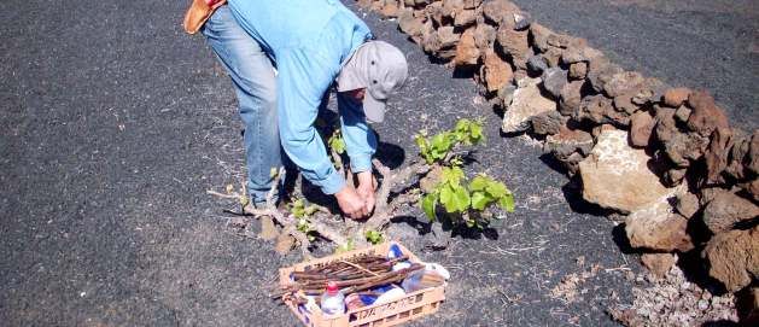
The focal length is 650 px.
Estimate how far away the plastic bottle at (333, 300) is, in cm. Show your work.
Endpoints: (333, 281), (333, 315)
Actual size ≈ 16.1 cm
Apparent size = 315 - 281 = 34 px
Depth = focal length * actual size / apparent size = 650 * 16.1 / 34 = 307.8 cm
